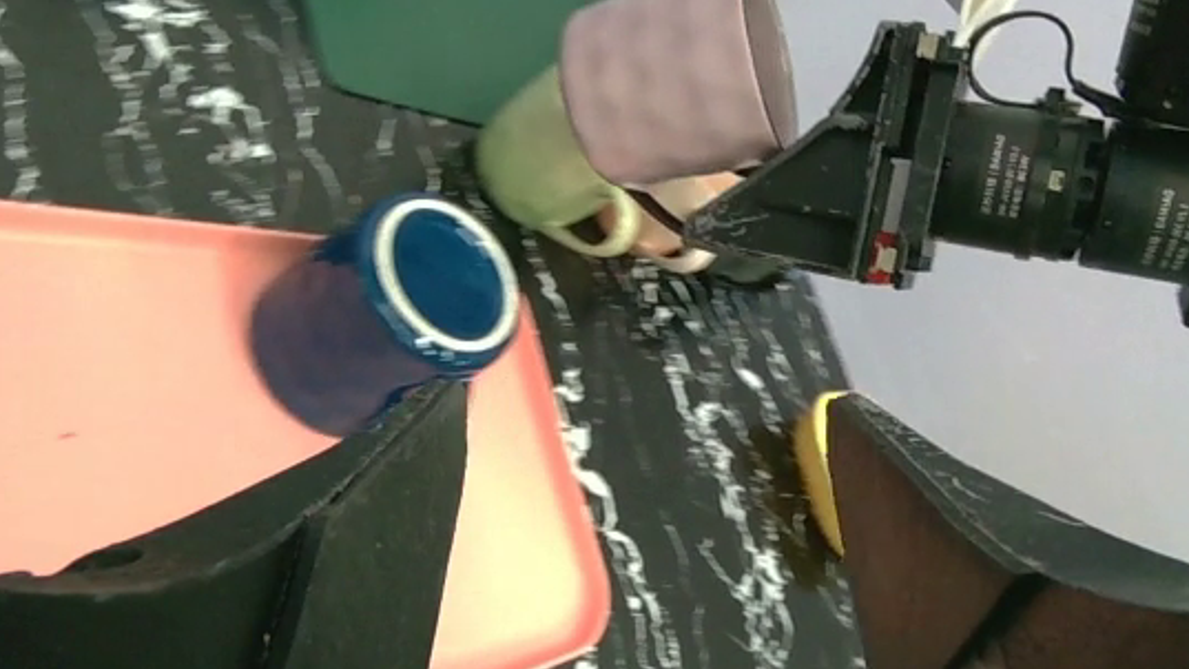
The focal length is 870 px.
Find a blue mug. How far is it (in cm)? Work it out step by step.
Pixel: (406, 302)
Opposite edges: (259, 374), (502, 250)
Span in the image = sqrt((502 - 259)^2 + (374 - 250)^2) = 273 px
Physical span ≈ 11.5 cm
Depth = focal length * physical span / span in the image = 870 * 11.5 / 273 = 36.6 cm
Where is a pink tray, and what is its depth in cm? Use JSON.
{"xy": [111, 413], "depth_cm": 31.6}
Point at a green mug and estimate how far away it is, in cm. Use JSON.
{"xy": [539, 180], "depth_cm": 51.6}
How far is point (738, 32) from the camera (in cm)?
33.3
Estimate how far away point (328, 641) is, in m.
0.085
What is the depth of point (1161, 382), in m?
0.729
